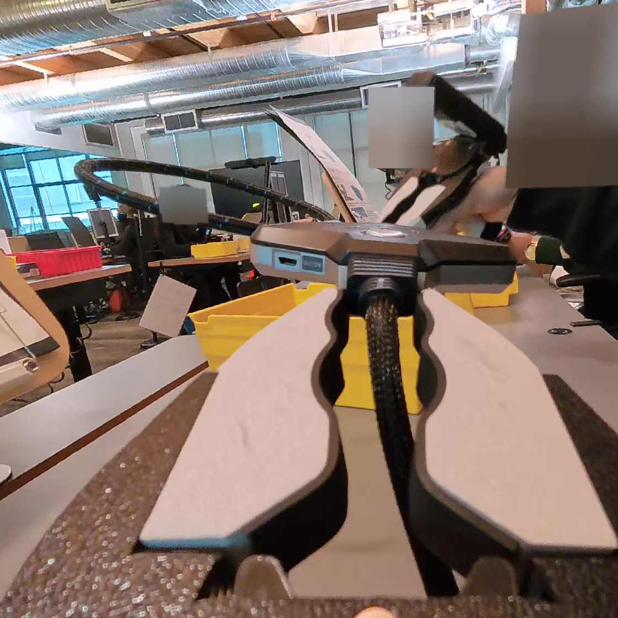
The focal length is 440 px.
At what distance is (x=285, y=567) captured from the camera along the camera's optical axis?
0.07m

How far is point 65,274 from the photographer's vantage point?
221.3 cm

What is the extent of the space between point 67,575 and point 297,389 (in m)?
0.04

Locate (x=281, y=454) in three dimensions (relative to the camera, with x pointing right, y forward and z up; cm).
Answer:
(-0.4, 7.5, -2.5)

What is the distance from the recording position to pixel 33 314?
1.489 feet

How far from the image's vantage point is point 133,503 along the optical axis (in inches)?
2.80

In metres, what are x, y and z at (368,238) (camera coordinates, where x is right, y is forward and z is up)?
(0.022, 0.152, 0.024)

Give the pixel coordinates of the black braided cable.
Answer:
(389,376)

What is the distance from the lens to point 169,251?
3.94 m

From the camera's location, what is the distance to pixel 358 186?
1.50m

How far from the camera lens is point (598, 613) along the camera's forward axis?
4.7cm

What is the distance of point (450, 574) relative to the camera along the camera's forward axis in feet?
0.33

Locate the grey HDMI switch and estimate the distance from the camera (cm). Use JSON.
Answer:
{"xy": [383, 250], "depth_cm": 14.5}
